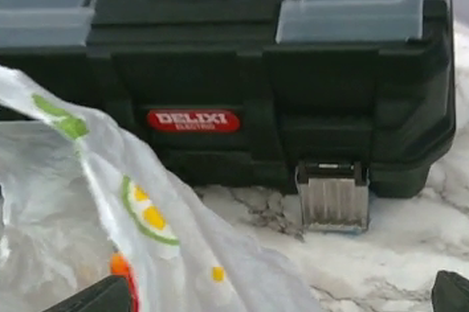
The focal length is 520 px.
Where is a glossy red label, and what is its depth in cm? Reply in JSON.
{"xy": [206, 120], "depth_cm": 43.1}
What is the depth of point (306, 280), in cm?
50.6
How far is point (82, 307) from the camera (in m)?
0.117
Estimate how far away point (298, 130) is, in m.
0.417
